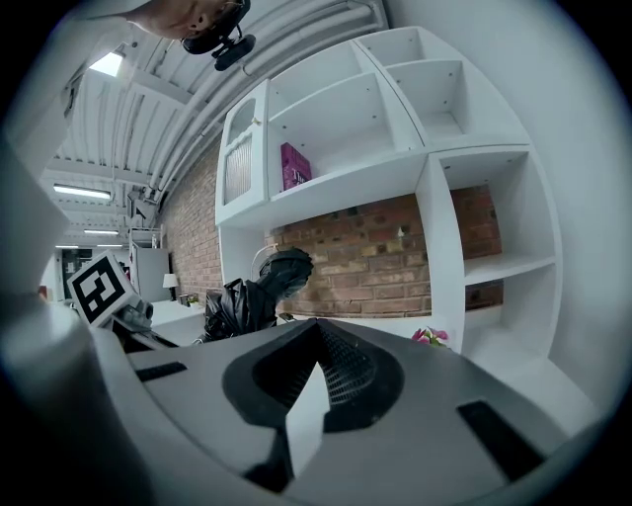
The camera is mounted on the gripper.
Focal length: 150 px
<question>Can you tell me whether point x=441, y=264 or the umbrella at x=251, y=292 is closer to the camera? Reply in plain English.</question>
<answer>Closer: the umbrella at x=251, y=292</answer>
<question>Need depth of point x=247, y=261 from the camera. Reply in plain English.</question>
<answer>Close to 63cm.</answer>
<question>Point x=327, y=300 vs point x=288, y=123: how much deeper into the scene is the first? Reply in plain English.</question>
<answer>22cm.</answer>
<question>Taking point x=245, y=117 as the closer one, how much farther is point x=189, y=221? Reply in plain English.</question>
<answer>Around 93cm, I think.</answer>
